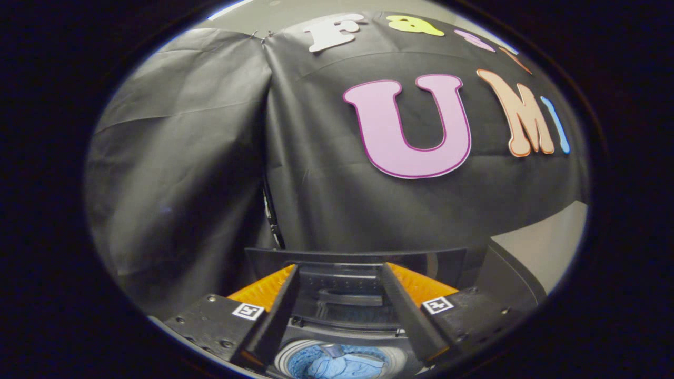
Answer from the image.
Verify: the surface at (208, 246) has smaller depth from the camera than the surface at (377, 227). Write 1 for yes and 0 for no.
1
What's the depth to the surface at (318, 158) in cm? No need to be exact.
44 centimetres
What's nearer the camera in this picture, the surface at (397, 140) or the surface at (327, 140)?
the surface at (397, 140)
what depth is the surface at (287, 153) at
Use cm. No need to be exact.
42 centimetres
Could you estimate how far the surface at (353, 90) is from the camera in cm? No need to be exact.
36 centimetres
Let me check the distance from the surface at (397, 140) to the surface at (327, 140). Use cm. No need to be exact.
18 centimetres
What distance separates the surface at (318, 158) from the surface at (208, 246) in cm? No need to be exact.
37 centimetres
